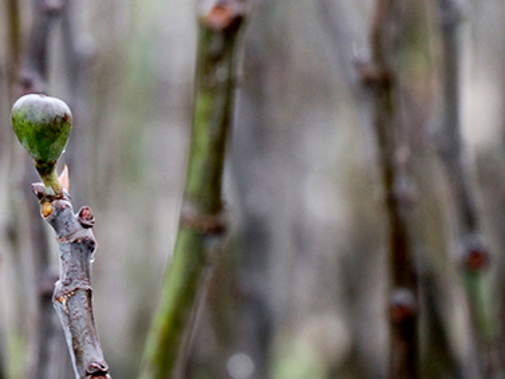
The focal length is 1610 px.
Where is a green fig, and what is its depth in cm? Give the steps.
Pixel: (43, 133)
Opposite edges: (35, 94), (55, 193)
Apparent size = √((55 − 35)² + (193 − 94)²) = 101 px
True size ≈ 2.6 cm
Distance = focal length × true size ÷ apparent size = 1610 × 2.6 ÷ 101 = 41.4 cm
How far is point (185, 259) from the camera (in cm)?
55.5
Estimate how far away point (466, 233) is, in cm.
74.8
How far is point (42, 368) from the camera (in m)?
0.653
